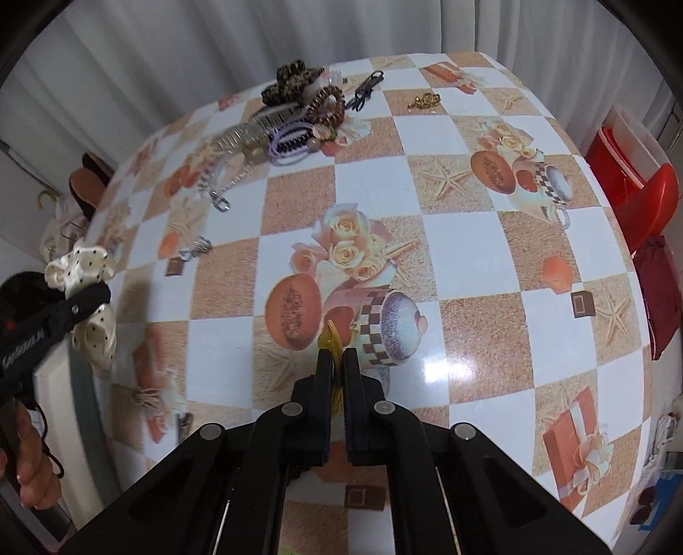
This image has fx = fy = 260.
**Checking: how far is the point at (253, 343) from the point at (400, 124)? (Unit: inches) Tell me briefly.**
Looks like 9.5 inches.

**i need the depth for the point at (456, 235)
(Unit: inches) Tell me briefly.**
I'd estimate 6.8 inches.

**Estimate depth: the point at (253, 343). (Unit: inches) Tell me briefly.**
Roughly 7.0 inches from the viewpoint.

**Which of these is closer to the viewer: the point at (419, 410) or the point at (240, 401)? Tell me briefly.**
The point at (419, 410), by the look of it.

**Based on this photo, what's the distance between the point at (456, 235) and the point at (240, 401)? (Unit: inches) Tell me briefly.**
About 7.6 inches, straight-line.

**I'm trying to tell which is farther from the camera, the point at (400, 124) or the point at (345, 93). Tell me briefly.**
the point at (345, 93)

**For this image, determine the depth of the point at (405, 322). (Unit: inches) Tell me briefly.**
Close to 6.3 inches.

